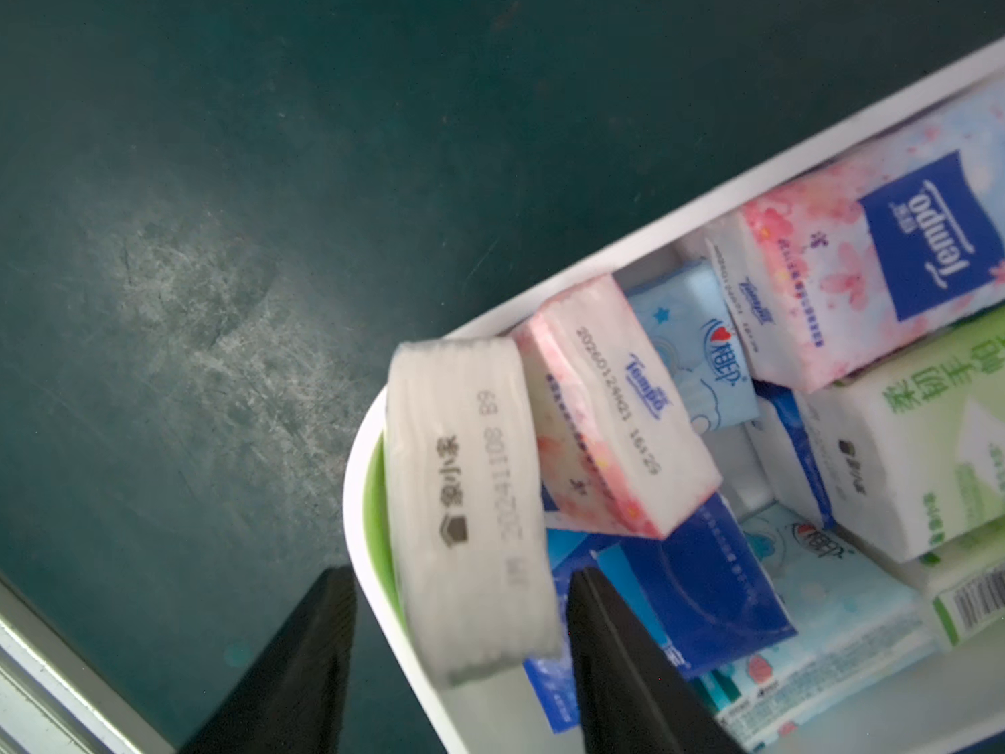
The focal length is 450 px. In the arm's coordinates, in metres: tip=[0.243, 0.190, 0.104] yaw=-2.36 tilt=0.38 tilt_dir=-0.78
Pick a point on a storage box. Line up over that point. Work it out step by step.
Storage box: pixel (356, 499)
Where the gripper would land: (466, 606)
Offset right in the picture: about -0.026 m
Offset up in the picture: about 0.015 m
Picture right, in the arm's axes = (cos(yaw), sin(yaw)) = (cos(-2.36), sin(-2.36)) = (-0.710, -0.704)
Picture up, in the arm's axes = (-sin(yaw), cos(yaw)) = (0.704, -0.710)
Move = offset right * picture right + offset up * picture up = -0.026 * (-0.710, -0.704) + 0.015 * (0.704, -0.710) = (0.029, 0.008) m
Goal = tip + move = (0.243, 0.190) + (0.029, 0.008) = (0.272, 0.198) m
Distance to move = sqrt(0.029^2 + 0.008^2) = 0.030 m
Lined up already (within 0.02 m)? 0.030 >= 0.02, so no
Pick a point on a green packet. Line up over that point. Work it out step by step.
Green packet: pixel (460, 499)
Where the gripper would land: (466, 606)
Offset right in the picture: about -0.002 m
Offset up in the picture: about 0.025 m
Picture right, in the arm's axes = (cos(yaw), sin(yaw)) = (cos(-2.36), sin(-2.36)) = (-0.710, -0.704)
Picture up, in the arm's axes = (-sin(yaw), cos(yaw)) = (0.704, -0.710)
Move = offset right * picture right + offset up * picture up = -0.002 * (-0.710, -0.704) + 0.025 * (0.704, -0.710) = (0.019, -0.016) m
Goal = tip + move = (0.243, 0.190) + (0.019, -0.016) = (0.262, 0.174) m
Distance to move = sqrt(0.019^2 + (-0.016)^2) = 0.025 m
Lined up already (within 0.02 m)? 0.025 >= 0.02, so no
